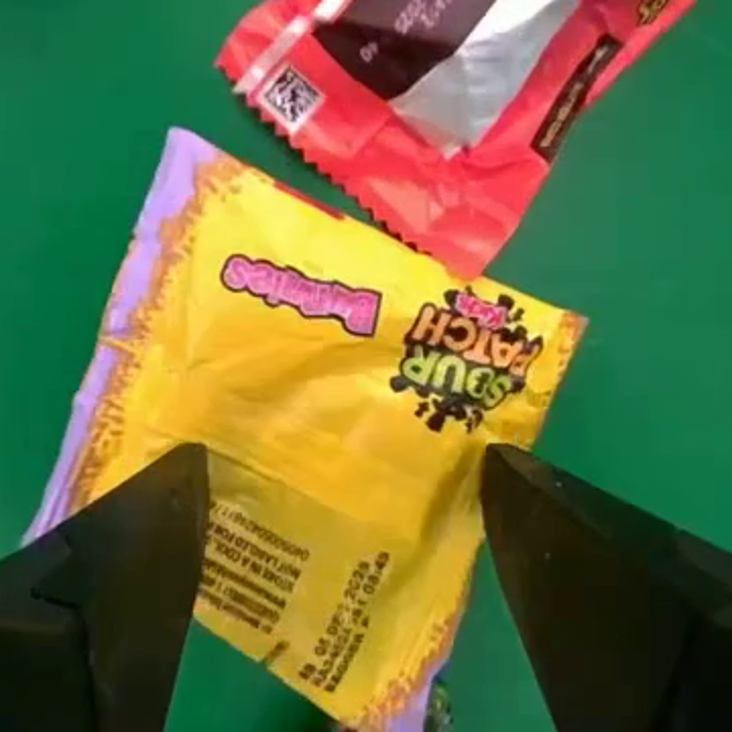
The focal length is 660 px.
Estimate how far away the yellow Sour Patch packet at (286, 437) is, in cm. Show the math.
True size: about 7.0 cm
Edges: (201, 621), (382, 234)
Apparent size = sqrt((382 - 201)^2 + (621 - 234)^2) = 427 px
Distance from the camera = focal length * true size / apparent size = 660 * 7.0 / 427 = 10.8 cm
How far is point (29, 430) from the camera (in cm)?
11.3
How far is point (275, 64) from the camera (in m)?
0.099
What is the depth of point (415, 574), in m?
0.111
